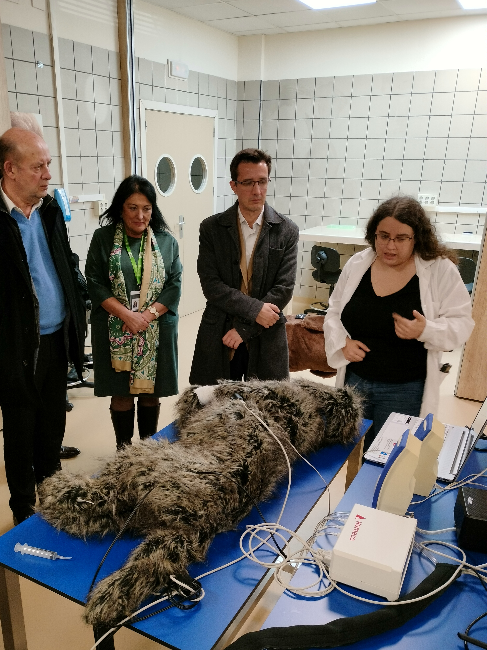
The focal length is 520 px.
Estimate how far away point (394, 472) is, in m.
1.286
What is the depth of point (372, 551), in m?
1.081
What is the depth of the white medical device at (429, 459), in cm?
139.5
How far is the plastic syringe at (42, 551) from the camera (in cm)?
121.5
